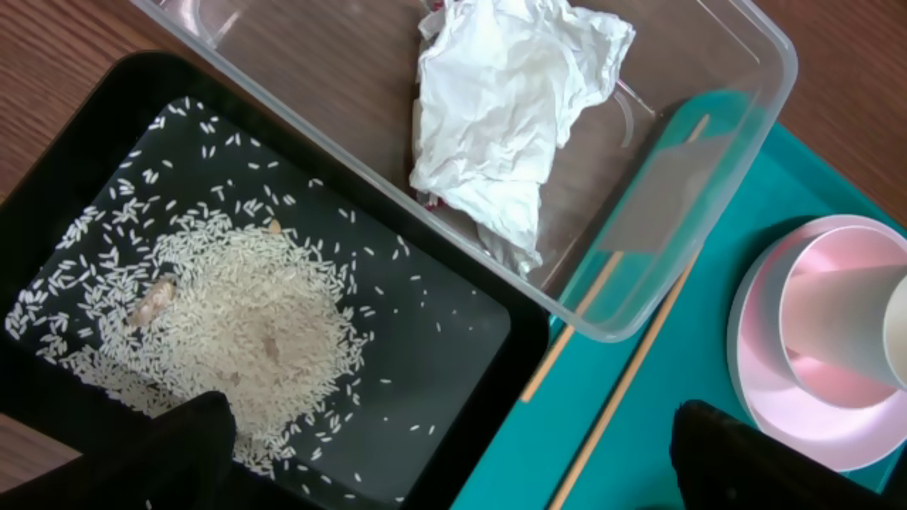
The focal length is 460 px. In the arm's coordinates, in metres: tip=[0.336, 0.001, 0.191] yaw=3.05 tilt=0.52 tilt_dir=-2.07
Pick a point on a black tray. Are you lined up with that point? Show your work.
Black tray: pixel (64, 408)
Going straight down, the gripper lands at: (386, 314)
Gap right in the image ≈ -0.168 m
Gap up in the image ≈ -0.047 m
Image right, in the arm's axes = (cos(yaw), sin(yaw)) = (cos(3.05), sin(3.05)) = (-0.996, 0.091)
Image up, in the arm's axes = (-sin(yaw), cos(yaw)) = (-0.091, -0.996)
Move = gap right * image right + gap up * image up = -0.168 * (-0.996, 0.091) + (-0.047) * (-0.091, -0.996) = (0.172, 0.032) m
Goal = tip + move = (0.336, 0.001) + (0.172, 0.032) = (0.508, 0.033) m
Length of the move = sqrt(0.172^2 + 0.032^2) = 0.175 m
Lined up (within 0.02 m)? 0.175 >= 0.02, so no
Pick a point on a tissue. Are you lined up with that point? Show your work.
Tissue: pixel (520, 61)
Going straight down, the gripper lands at: (386, 314)
Gap right in the image ≈ 0.069 m
Gap up in the image ≈ 0.145 m
Image right, in the arm's axes = (cos(yaw), sin(yaw)) = (cos(3.05), sin(3.05)) = (-0.996, 0.091)
Image up, in the arm's axes = (-sin(yaw), cos(yaw)) = (-0.091, -0.996)
Move = gap right * image right + gap up * image up = 0.069 * (-0.996, 0.091) + 0.145 * (-0.091, -0.996) = (-0.082, -0.138) m
Goal = tip + move = (0.336, 0.001) + (-0.082, -0.138) = (0.254, -0.137) m
Length of the move = sqrt((-0.082)^2 + (-0.138)^2) = 0.161 m
Lined up (within 0.02 m)? 0.161 >= 0.02, so no
